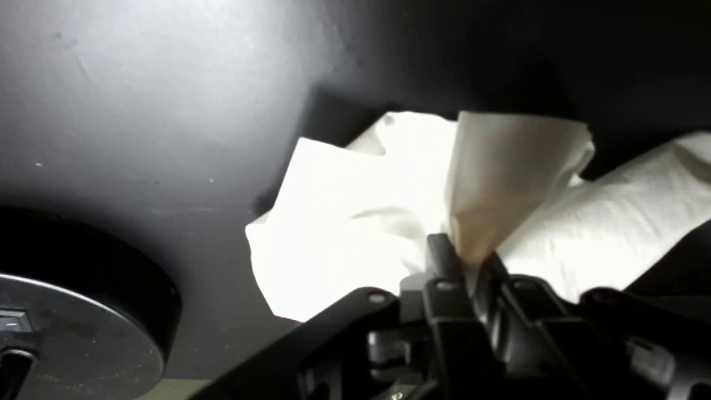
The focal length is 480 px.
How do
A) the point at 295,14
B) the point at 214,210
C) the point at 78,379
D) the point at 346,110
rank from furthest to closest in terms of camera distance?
the point at 78,379 → the point at 214,210 → the point at 346,110 → the point at 295,14

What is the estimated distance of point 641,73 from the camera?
0.512 feet

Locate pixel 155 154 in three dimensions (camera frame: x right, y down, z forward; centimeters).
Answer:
(-7.1, -1.6, 17.4)

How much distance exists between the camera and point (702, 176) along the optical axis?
173 mm

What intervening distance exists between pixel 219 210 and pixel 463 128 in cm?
10.1

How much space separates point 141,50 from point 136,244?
0.094 meters

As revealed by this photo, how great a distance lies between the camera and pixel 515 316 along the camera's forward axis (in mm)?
115

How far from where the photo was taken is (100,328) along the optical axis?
19.6cm

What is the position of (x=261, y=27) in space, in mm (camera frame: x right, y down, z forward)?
(-27, -50, 142)

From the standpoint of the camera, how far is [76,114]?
0.530 feet

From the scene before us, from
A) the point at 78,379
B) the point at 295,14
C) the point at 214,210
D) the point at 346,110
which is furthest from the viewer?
the point at 78,379

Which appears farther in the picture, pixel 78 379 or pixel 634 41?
pixel 78 379

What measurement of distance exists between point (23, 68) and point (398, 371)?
143 mm

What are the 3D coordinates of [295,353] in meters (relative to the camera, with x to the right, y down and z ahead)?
(-0.012, 0.032, 0.098)

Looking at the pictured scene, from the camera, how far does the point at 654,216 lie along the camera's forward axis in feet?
0.574

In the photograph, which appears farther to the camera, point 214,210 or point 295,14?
point 214,210

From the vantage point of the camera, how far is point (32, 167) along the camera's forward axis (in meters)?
0.177

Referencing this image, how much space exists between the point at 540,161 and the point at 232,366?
0.221 meters

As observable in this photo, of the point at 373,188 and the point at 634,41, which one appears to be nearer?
the point at 634,41

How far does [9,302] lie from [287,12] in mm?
149

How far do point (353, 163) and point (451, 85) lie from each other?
4.3 cm

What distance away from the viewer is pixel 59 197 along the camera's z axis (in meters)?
0.188

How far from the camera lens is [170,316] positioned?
22.4 centimetres
